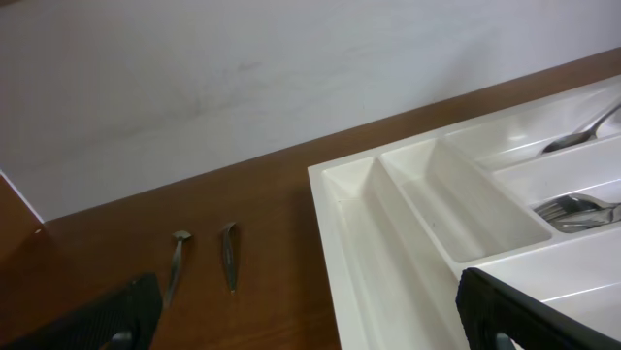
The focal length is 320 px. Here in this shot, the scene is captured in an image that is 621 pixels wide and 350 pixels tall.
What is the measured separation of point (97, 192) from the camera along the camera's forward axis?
630mm

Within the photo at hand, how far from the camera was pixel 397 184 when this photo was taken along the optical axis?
1.146ft

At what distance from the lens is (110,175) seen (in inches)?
24.24

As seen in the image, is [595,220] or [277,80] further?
[277,80]

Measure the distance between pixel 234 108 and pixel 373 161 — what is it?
0.31 m

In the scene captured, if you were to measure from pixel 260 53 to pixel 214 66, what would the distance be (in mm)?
82

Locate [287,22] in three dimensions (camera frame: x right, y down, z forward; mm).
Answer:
(-41, -256, 526)

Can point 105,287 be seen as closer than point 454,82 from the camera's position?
Yes

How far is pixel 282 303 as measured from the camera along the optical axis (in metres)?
0.31

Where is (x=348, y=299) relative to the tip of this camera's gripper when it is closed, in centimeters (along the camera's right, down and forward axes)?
(2.8, 5.7, 13.5)

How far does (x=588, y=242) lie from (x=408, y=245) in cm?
13.6

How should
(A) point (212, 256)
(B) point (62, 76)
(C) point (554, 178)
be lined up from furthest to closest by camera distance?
(B) point (62, 76)
(A) point (212, 256)
(C) point (554, 178)

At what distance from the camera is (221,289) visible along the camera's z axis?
0.35 m

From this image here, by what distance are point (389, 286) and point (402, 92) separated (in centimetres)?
42.0

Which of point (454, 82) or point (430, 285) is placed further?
point (454, 82)

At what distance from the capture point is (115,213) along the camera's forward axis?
590 mm

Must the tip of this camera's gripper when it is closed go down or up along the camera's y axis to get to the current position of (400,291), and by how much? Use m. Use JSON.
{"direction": "down", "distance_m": 0.070}

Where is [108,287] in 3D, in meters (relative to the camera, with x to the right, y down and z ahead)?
(-0.264, 0.144, 0.404)

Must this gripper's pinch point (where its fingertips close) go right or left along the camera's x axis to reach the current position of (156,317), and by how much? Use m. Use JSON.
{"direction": "left", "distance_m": 0.046}

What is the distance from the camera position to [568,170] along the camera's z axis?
0.31 metres

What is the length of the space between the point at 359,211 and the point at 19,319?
0.45m

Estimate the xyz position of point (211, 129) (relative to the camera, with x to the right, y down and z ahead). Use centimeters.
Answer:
(-19.0, -8.7, 59.5)

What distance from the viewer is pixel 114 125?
57.4 cm

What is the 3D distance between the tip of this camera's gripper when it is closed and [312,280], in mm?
237

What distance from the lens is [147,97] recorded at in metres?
0.56

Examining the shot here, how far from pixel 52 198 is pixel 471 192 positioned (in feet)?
2.46

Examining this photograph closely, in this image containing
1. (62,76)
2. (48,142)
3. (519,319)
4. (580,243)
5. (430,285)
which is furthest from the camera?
(48,142)
